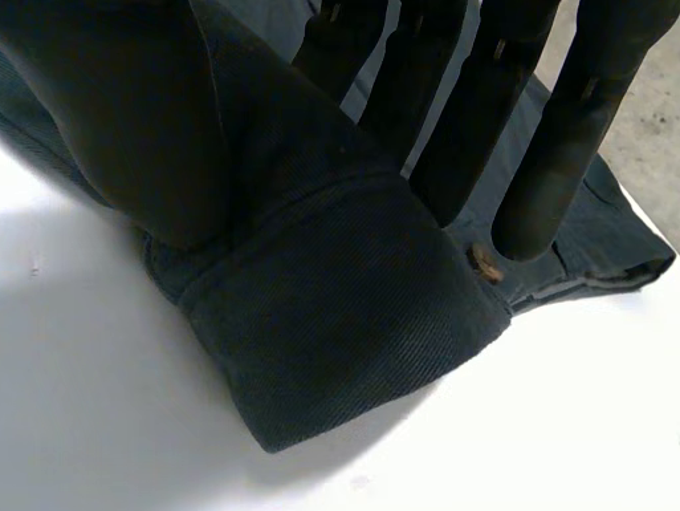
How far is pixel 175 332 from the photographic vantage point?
0.129 meters

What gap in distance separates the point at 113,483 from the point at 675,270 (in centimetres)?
56.1

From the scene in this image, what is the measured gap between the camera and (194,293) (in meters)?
0.110

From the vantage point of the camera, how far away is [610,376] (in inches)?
10.29

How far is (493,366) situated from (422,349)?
0.107 meters

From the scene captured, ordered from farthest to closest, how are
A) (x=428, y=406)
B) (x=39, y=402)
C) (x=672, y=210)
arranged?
(x=672, y=210) > (x=428, y=406) > (x=39, y=402)

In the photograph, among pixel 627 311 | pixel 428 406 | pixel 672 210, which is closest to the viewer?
pixel 428 406

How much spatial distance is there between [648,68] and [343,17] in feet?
1.933

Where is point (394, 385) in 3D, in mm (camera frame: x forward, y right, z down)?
(107, 11, 26)

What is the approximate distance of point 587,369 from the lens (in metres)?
0.251

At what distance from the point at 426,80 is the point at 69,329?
0.342 ft

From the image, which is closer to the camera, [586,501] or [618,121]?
[586,501]

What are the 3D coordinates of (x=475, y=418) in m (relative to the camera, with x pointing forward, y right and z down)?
(0.178, 0.046, 0.056)

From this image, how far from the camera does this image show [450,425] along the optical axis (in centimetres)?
16.8

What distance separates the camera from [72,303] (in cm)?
11.8

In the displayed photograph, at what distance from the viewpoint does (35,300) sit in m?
0.114

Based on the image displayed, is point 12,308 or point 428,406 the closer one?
point 12,308

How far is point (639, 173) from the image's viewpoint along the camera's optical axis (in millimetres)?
599

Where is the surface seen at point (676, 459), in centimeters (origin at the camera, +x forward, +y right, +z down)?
(25.2, 16.7, 10.1)

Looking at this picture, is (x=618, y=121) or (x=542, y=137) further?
(x=618, y=121)

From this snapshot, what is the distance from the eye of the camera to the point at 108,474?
103 millimetres

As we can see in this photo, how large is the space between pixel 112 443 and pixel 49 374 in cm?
1.9

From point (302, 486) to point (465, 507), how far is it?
5.6cm
